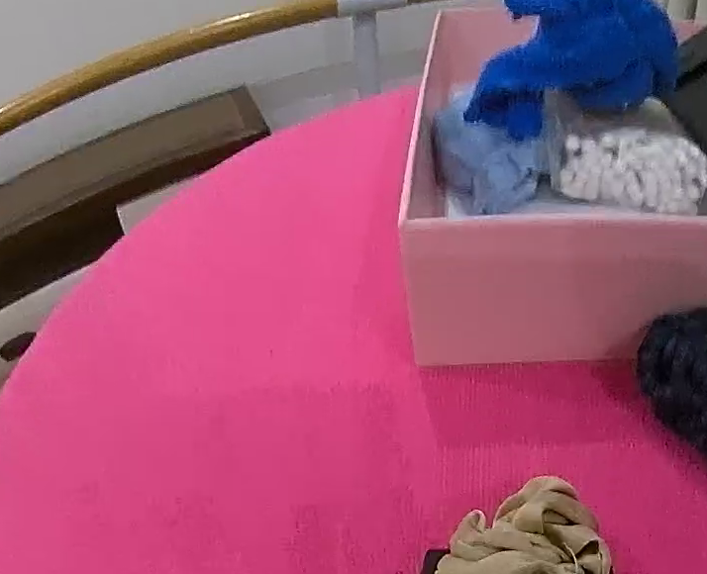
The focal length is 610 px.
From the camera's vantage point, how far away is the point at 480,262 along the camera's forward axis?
0.481 feet

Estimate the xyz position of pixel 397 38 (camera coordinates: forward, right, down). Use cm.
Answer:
(144.2, 7.5, -60.7)

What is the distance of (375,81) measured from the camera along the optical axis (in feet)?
3.929

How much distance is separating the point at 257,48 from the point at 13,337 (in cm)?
78.2

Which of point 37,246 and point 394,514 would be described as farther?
point 37,246

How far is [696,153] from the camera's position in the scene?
188mm

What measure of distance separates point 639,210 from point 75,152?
1324mm

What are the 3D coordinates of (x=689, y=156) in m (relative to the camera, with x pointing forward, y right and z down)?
(0.188, 0.109, -0.049)

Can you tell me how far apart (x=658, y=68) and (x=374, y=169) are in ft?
0.422

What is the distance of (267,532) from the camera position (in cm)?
14.1

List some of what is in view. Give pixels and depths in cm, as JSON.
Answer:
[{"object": "pink table", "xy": [214, 482], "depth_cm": 15.7}]

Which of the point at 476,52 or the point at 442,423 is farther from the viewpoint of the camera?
the point at 476,52

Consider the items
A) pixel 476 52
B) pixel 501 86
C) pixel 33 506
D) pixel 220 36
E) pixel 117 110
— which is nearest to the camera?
pixel 33 506

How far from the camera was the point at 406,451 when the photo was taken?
152mm

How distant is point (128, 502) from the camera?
158 mm

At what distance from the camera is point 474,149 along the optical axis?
0.211 metres

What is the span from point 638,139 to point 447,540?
0.147m

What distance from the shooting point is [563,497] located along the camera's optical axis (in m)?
0.106
